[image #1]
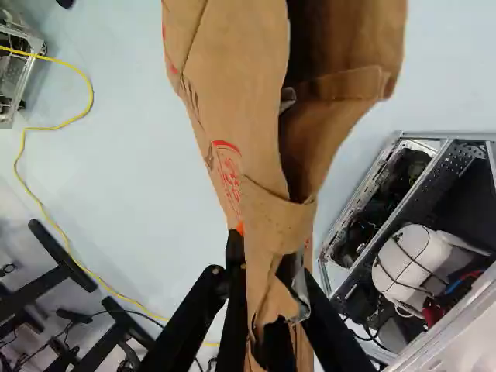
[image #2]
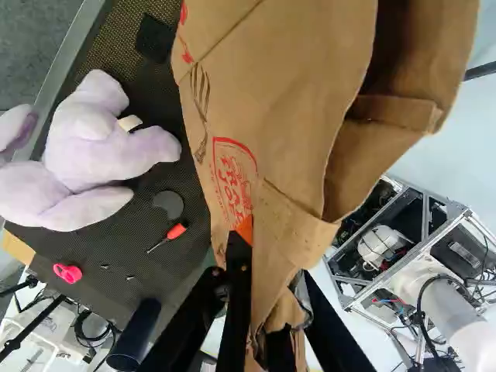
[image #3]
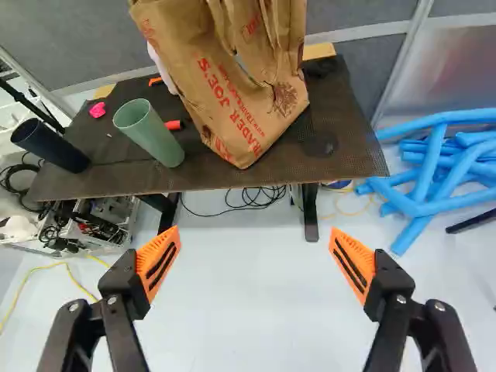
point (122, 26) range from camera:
73.3 cm
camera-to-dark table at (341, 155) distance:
44.5 cm
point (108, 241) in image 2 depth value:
52.0 cm
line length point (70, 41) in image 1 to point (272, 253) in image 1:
121.8 cm
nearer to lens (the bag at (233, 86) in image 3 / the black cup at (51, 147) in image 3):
The bag
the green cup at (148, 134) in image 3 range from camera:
41.0 cm
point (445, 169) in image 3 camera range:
94.3 cm
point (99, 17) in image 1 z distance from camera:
69.3 cm
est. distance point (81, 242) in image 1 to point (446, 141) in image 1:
165.1 cm
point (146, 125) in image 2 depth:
39.5 cm
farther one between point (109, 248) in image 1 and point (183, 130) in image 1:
Point (109, 248) in image 1
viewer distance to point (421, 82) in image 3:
89.3 cm
